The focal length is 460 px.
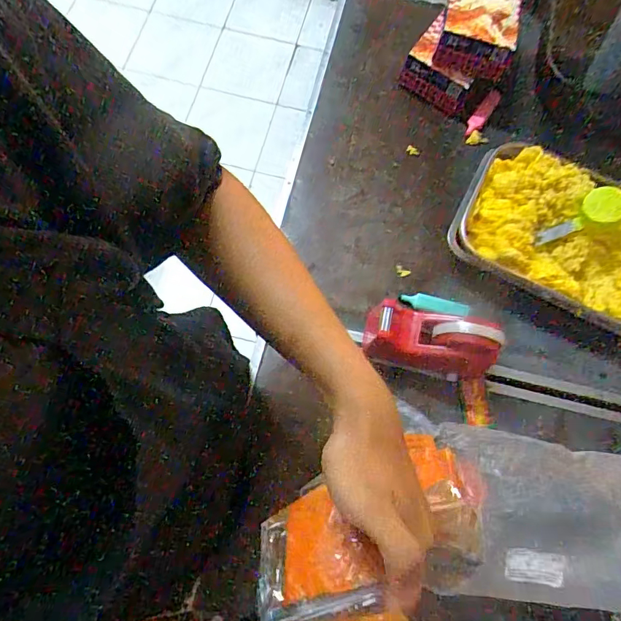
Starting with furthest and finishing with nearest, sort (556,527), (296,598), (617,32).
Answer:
(617,32) → (556,527) → (296,598)

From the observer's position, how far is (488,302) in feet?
2.11

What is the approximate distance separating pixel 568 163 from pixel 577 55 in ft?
0.53

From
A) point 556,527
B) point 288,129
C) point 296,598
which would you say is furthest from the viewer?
point 288,129

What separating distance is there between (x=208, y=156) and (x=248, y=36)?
1.85 metres

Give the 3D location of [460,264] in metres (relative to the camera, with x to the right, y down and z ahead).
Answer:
(0.215, -0.066, 0.656)

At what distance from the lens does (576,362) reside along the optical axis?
0.63 metres

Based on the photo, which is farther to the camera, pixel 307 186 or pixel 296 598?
pixel 307 186

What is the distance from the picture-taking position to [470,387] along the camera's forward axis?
61.0cm

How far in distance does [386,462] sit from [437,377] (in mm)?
362

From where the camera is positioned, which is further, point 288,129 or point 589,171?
point 288,129

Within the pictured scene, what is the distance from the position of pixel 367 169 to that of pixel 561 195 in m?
0.28

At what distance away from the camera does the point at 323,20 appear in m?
1.84

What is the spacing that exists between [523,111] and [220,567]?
75.4 cm

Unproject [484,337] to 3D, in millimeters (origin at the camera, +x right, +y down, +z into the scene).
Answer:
(205, 32, 541)

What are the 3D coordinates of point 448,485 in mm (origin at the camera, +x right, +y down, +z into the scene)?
(149, 188, 494)

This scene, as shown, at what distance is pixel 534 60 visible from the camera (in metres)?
0.70

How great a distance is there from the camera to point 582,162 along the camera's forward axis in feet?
2.19

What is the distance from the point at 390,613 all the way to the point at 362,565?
0.03m

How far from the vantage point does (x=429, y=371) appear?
24.07 inches

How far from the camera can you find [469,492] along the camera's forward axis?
0.53 meters

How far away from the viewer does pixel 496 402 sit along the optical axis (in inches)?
24.69
